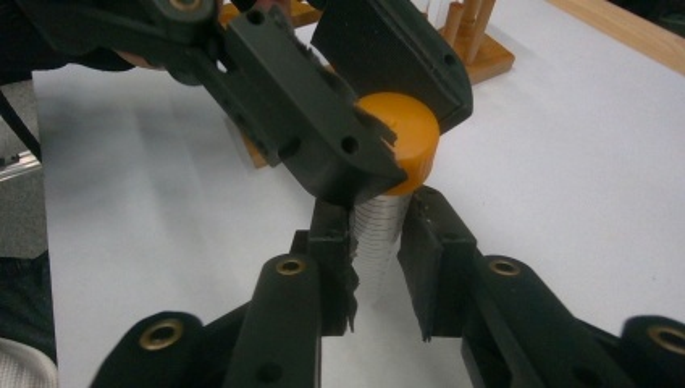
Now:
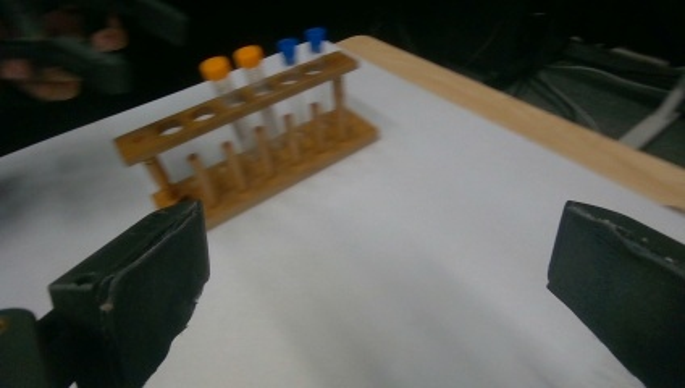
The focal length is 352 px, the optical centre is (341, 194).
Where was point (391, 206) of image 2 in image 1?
[529, 158]
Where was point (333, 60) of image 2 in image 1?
out of view
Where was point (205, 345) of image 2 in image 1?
hidden
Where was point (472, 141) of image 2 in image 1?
[638, 89]
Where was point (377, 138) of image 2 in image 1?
[509, 68]
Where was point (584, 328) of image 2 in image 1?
out of view
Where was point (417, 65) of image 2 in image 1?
out of view
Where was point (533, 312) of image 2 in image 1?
out of view
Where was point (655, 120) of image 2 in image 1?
out of view
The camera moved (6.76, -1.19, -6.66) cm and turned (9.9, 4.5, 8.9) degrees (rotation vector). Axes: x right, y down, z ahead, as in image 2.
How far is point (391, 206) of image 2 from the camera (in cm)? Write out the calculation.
Match in image 1: (529, 158)
Lens distortion: small
With the camera's turn undone = (529, 158) rotated by (-9.9, -4.5, -8.9) degrees = (491, 194)
Disparity in x = 491 - 391 = 100 px
Pixels from centre = 491 - 341 = 150 px
Depth = (focal length × move right - pixels from centre × move ahead) / disparity = (352 × 6.76 - 150 × (-6.66)) / 100 = (2379.52 - (-999)) / 100 = 3378.52 / 100 = 33.8 cm
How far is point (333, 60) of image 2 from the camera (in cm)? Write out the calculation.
Match in image 1: out of view, so can't triangulate
Depth by eye ≈ 37.0 cm
